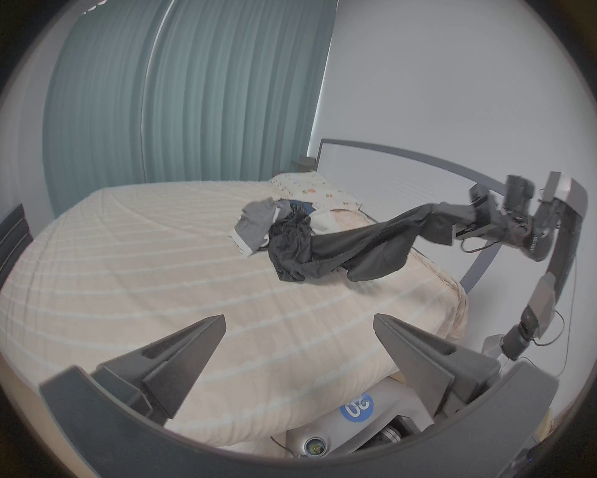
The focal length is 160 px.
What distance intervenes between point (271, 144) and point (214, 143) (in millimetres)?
576

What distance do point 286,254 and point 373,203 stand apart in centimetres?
69.0

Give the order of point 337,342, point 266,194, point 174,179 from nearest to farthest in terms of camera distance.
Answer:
point 337,342, point 266,194, point 174,179

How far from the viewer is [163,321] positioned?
0.25m

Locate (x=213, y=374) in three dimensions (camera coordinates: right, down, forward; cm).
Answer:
(-14.4, 23.0, 20.3)

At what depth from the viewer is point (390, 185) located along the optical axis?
78.2cm

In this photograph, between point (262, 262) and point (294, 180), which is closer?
point (262, 262)

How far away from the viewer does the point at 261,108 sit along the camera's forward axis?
1.27 meters

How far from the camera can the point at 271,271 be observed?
1.494ft

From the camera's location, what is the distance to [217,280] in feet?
1.26

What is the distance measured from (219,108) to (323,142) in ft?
3.36

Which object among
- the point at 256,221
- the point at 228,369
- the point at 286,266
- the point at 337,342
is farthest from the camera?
the point at 256,221

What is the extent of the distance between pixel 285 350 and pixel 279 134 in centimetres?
179.4

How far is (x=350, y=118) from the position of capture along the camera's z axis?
1.02 meters

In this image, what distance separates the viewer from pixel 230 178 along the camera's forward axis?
1539mm

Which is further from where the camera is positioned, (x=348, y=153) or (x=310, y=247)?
(x=348, y=153)

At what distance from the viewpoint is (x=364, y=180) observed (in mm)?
946

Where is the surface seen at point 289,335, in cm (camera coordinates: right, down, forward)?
(-1.8, 19.6, 30.0)

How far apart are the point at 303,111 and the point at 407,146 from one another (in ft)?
4.13

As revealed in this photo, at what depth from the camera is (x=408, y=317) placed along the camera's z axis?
364 millimetres

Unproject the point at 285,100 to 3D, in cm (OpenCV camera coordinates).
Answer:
(-12.6, -138.6, 130.4)

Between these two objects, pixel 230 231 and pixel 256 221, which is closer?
pixel 256 221

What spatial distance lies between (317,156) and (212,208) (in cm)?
118.2
